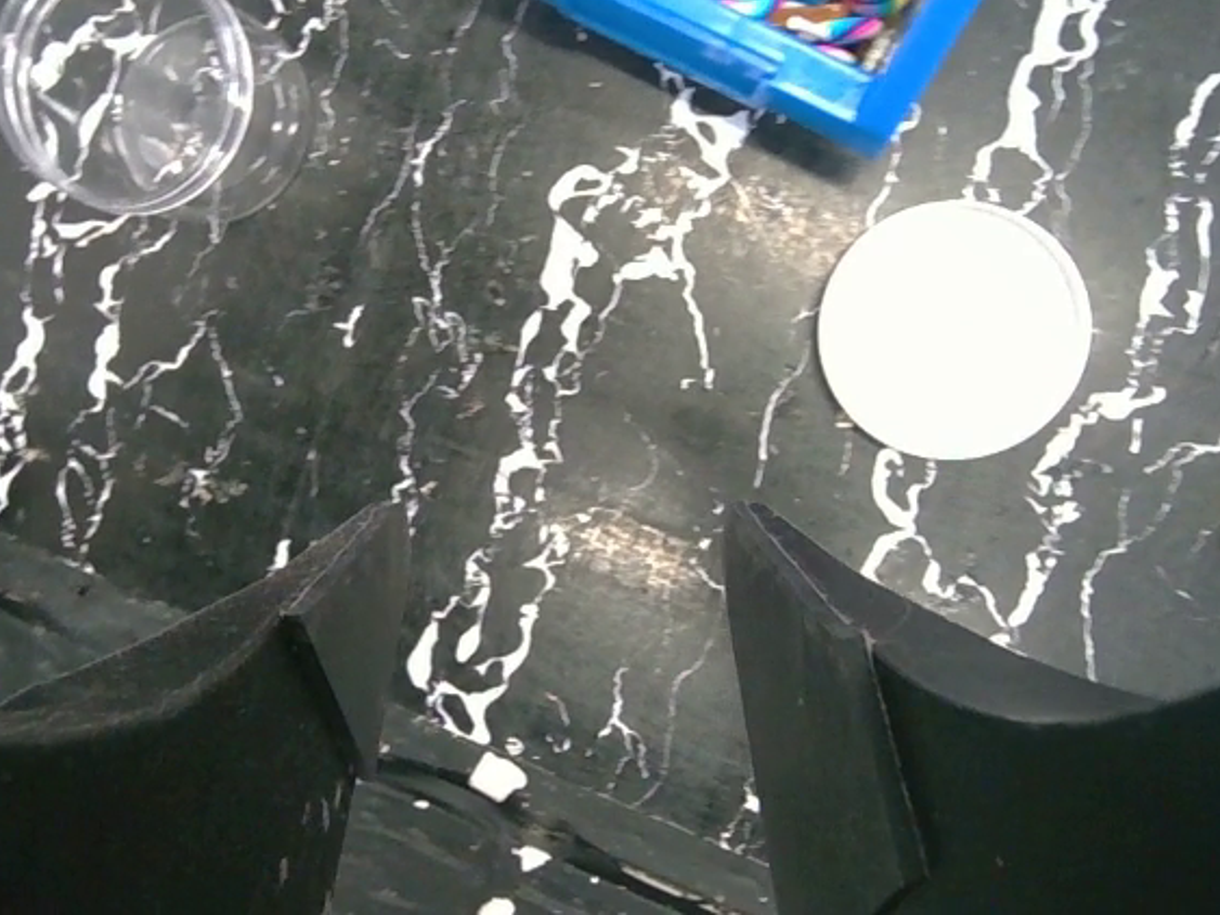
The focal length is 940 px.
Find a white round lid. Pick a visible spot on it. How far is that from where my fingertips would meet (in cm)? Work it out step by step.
Where the fingertips would meet: pixel (564, 525), depth: about 14.9 cm
White round lid: pixel (954, 317), depth: about 31.4 cm
Forward = object depth - fingertip depth = 31.4 - 14.9 = 16.5 cm
Right of the fingertips: about 12.9 cm
Down from the fingertips: about -4.8 cm
Straight-line distance = sqrt(forward^2 + right^2 + down^2) = sqrt(16.5^2 + 12.9^2 + (-4.8)^2) = 21.5 cm
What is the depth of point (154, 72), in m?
0.357
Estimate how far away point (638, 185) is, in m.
0.333
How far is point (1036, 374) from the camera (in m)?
0.311
